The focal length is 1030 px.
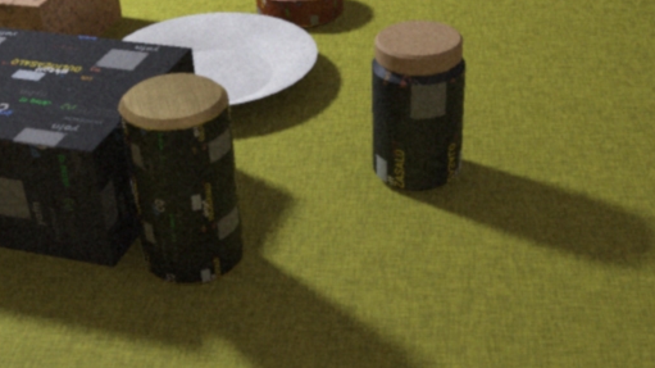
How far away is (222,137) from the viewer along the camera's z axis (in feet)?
2.008

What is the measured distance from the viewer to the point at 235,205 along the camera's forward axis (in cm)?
64.6

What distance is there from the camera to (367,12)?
1010 mm

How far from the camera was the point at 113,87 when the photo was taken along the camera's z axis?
69.7 centimetres

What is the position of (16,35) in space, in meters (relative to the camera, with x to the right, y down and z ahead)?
(-0.236, -0.113, 0.776)

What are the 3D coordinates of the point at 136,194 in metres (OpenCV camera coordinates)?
(-0.118, 0.006, 0.630)

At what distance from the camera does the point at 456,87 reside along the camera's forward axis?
701mm

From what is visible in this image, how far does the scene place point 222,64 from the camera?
915 millimetres

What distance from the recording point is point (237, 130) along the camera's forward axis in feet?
2.702

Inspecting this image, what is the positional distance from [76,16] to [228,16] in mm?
139

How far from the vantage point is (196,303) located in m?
0.641

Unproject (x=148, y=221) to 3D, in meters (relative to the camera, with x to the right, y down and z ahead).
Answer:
(-0.111, 0.023, 0.633)

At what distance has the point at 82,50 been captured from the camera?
749mm
